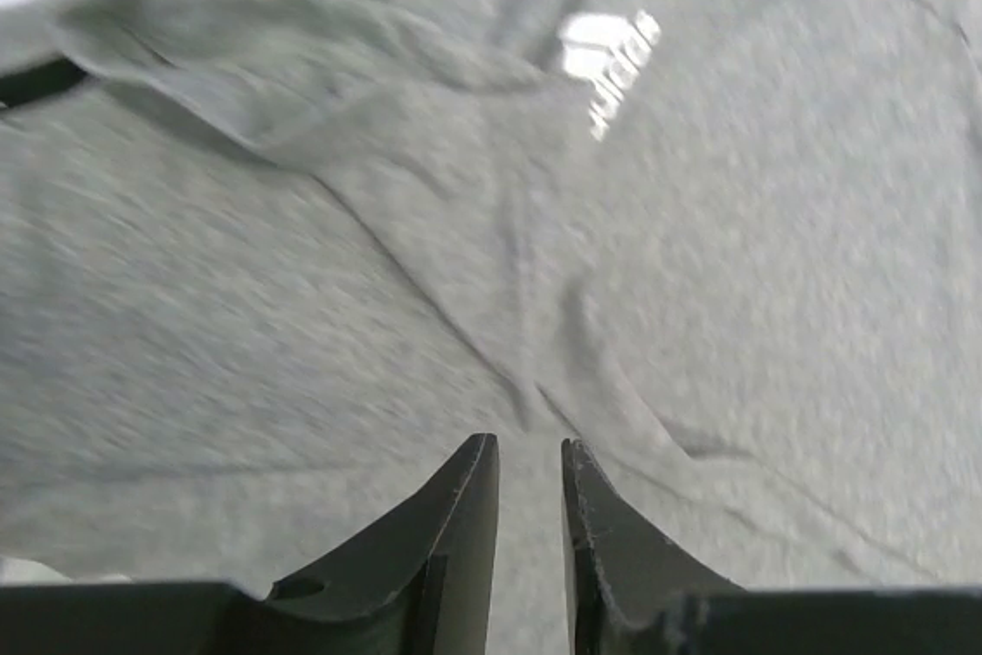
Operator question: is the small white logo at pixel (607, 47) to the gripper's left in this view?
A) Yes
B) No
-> B
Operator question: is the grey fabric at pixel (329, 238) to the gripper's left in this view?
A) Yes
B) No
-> A
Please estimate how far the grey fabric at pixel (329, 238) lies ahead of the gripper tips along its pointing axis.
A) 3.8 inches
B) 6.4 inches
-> A
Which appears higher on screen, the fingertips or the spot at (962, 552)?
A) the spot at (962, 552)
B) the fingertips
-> B
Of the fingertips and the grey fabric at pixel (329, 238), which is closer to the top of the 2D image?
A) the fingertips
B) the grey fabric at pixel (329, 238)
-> B
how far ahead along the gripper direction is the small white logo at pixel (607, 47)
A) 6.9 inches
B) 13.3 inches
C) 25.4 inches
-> A
